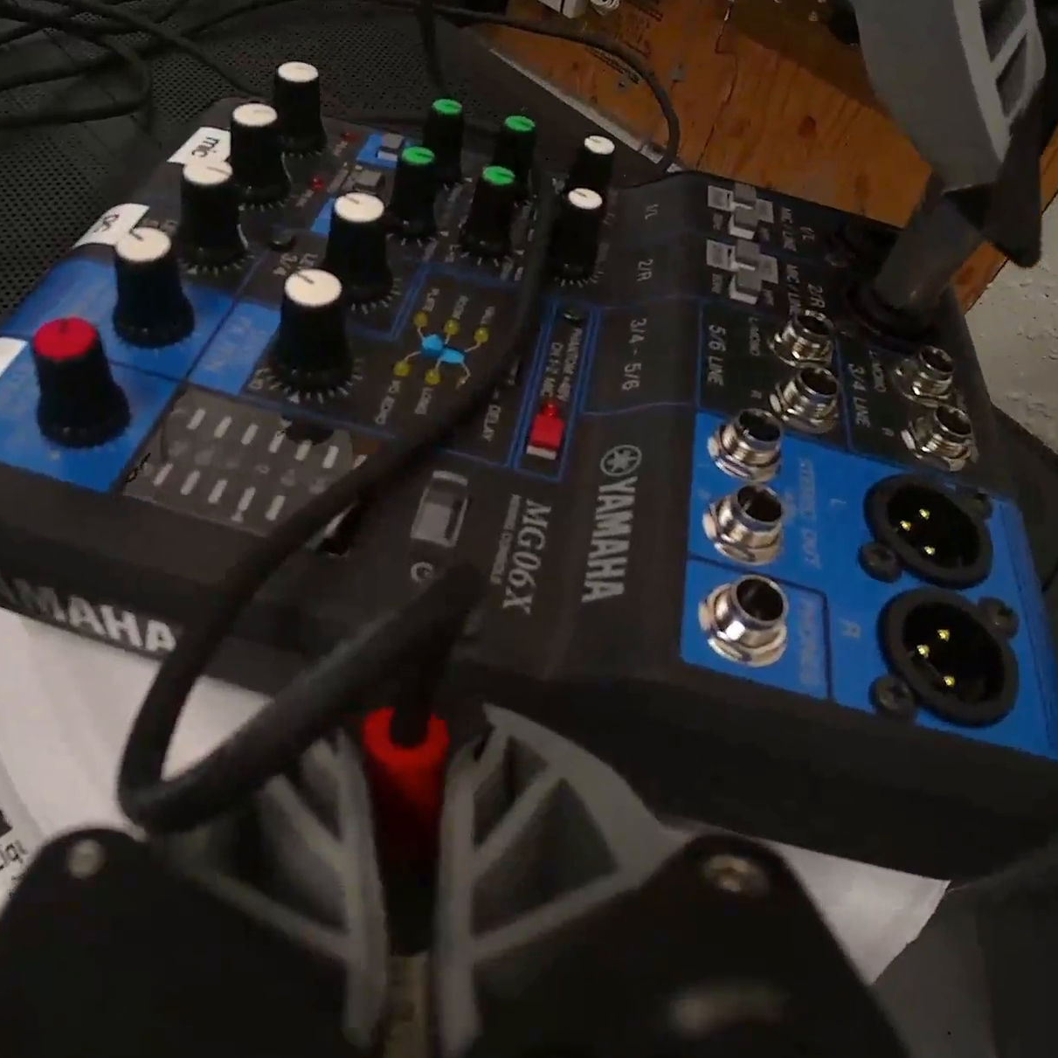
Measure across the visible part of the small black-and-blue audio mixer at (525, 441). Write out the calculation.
Real size: about 18.6 cm
Opposite edges: (33, 292), (1040, 598)
Apparent size = sqrt((1040 - 33)^2 + (598 - 292)^2) = 1052 px
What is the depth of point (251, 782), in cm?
8.3
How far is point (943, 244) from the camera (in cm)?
15.3
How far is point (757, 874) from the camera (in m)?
0.074
